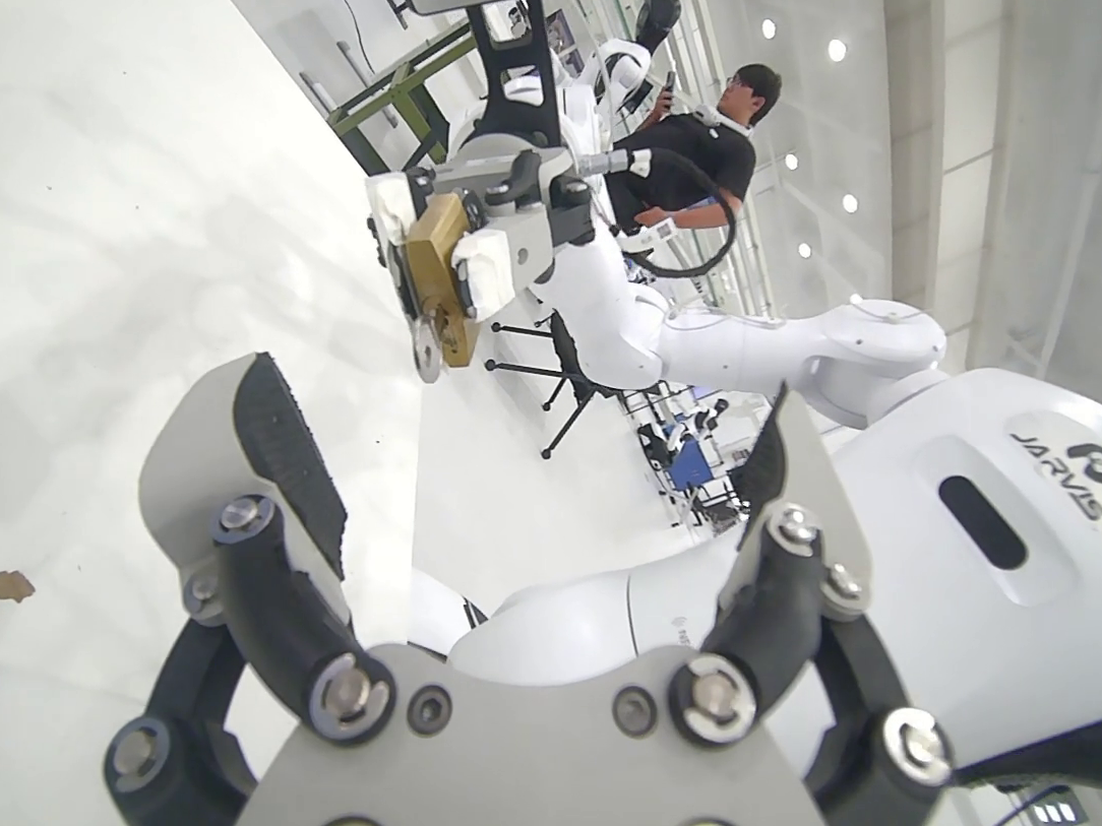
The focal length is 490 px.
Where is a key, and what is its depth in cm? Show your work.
Pixel: (426, 354)
Endpoints: (422, 317), (431, 383)
Span in the image = sqrt((431 - 422)^2 + (383 - 317)^2) = 67 px
Physical span ≈ 2.0 cm
Distance from the camera = focal length * physical span / span in the image = 490 * 2.0 / 67 = 14.6 cm
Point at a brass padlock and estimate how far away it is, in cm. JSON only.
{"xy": [435, 247], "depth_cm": 12.9}
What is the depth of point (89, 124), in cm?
27.7
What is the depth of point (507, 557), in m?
1.957
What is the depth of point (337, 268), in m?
0.476
